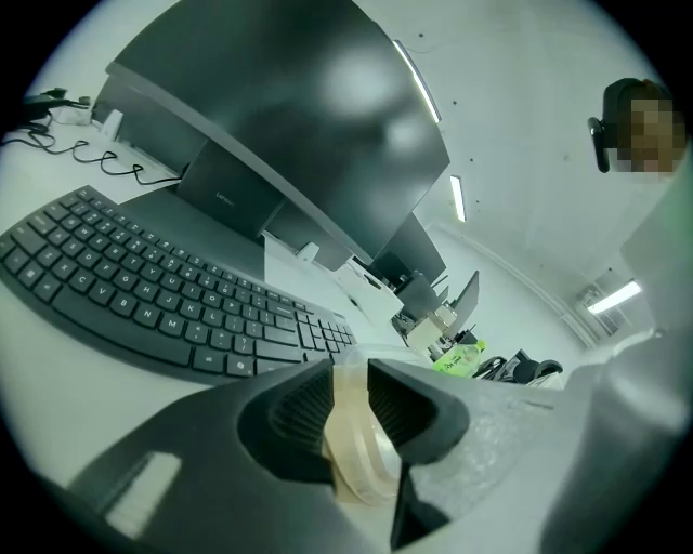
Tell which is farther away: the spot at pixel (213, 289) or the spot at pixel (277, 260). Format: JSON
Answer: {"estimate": "spot at pixel (277, 260)"}
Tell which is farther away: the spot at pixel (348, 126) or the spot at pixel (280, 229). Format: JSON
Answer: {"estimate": "spot at pixel (280, 229)"}
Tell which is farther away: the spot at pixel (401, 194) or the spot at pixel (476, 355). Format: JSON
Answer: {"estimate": "spot at pixel (476, 355)"}
